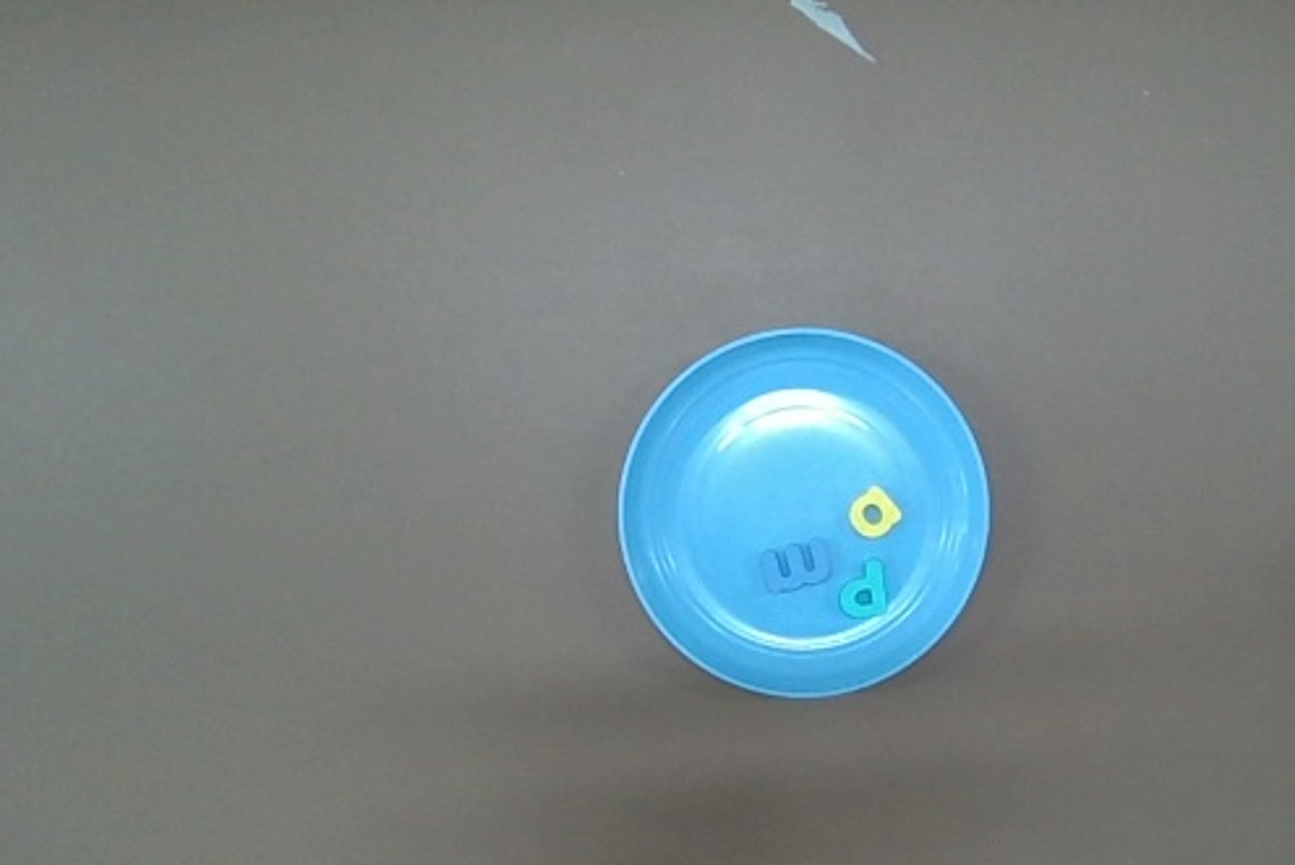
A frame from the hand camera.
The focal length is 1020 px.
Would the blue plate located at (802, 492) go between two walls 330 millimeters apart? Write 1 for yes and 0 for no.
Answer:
1
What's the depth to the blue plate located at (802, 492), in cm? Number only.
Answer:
55.6
